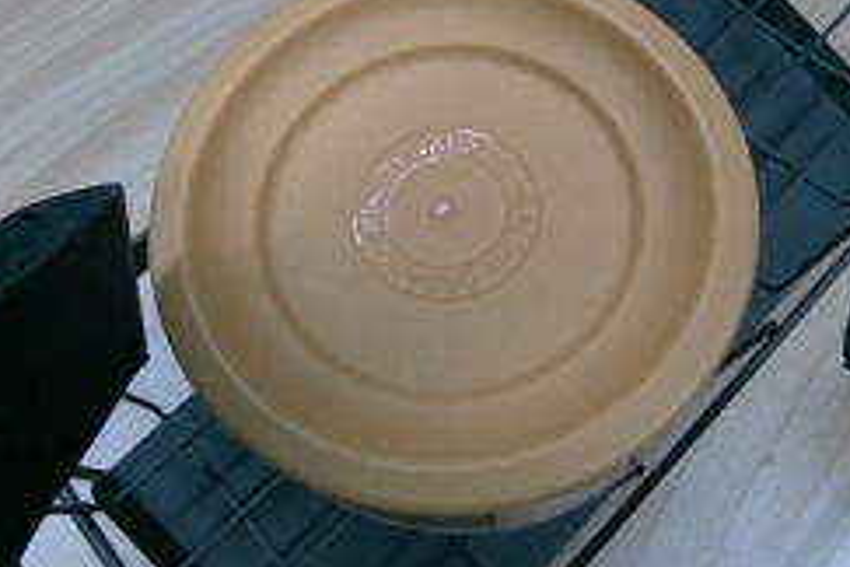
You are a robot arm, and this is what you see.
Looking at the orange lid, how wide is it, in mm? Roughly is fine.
76 mm
